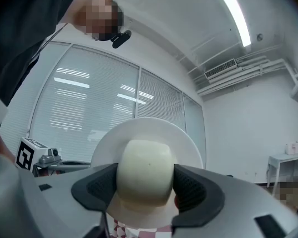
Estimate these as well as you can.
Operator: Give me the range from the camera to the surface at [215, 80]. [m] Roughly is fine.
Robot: Maybe 1.95 m.
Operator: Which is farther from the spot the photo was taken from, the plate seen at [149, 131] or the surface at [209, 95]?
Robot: The surface at [209, 95] is further.
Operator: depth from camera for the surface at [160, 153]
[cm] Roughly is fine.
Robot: Maybe 8 cm.
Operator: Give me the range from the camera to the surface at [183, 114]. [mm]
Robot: Estimated at 1658 mm.
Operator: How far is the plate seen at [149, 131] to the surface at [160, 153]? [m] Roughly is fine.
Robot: Approximately 0.03 m.
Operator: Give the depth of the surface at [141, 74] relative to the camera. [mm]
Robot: The depth is 1269 mm.
